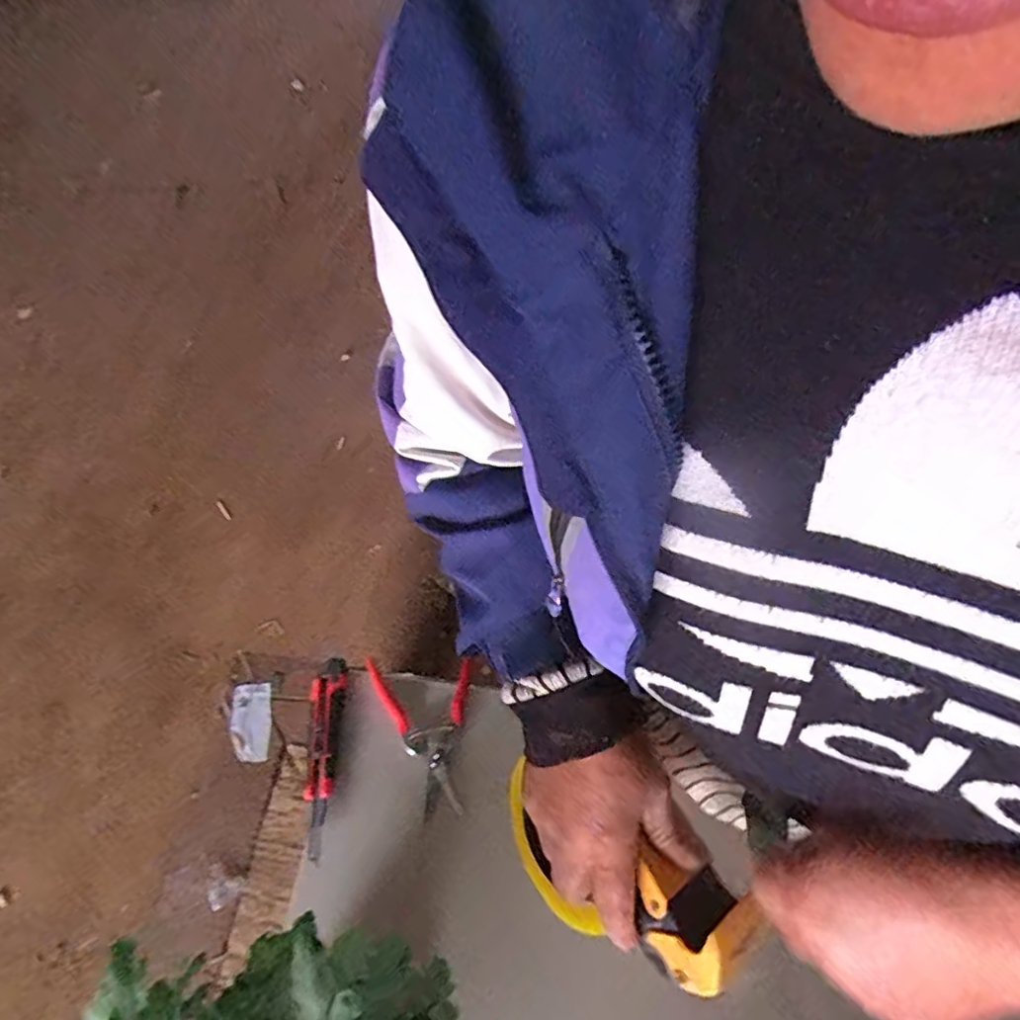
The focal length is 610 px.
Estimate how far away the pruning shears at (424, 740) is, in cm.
64.3
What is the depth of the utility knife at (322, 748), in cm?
63.0
